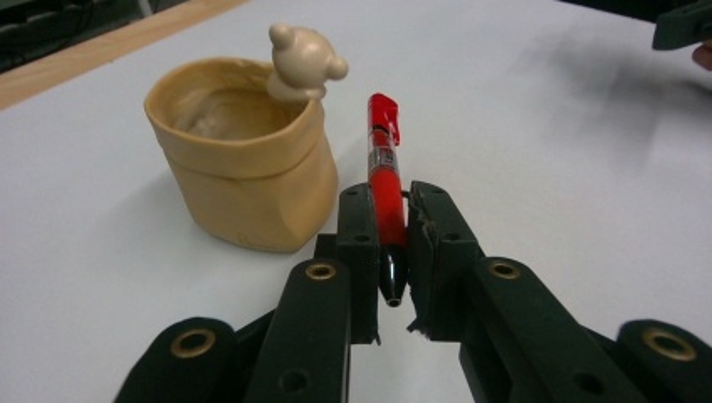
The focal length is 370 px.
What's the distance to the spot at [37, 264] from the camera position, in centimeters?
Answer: about 19.1 cm
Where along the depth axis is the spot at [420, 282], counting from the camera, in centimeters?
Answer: about 8.6 cm
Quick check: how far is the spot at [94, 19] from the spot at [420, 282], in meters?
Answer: about 2.152 m
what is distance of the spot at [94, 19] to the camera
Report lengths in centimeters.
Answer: about 164.9 cm
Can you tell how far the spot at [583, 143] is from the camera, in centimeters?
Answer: about 27.5 cm
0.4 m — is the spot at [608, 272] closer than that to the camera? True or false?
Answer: true
